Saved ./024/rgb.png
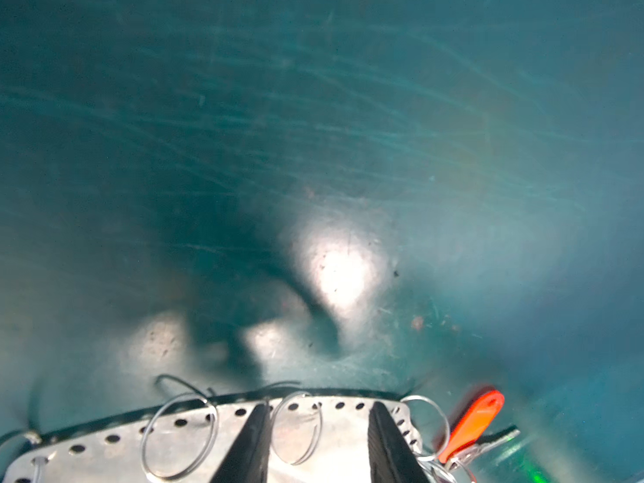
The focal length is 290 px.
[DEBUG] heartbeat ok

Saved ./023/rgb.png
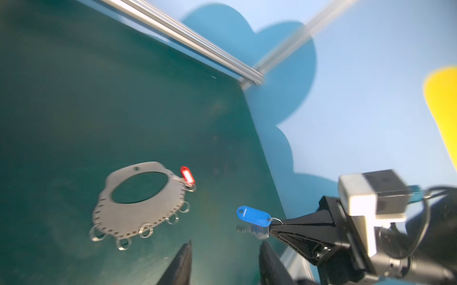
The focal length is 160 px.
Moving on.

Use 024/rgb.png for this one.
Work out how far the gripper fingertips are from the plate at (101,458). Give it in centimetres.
7.0

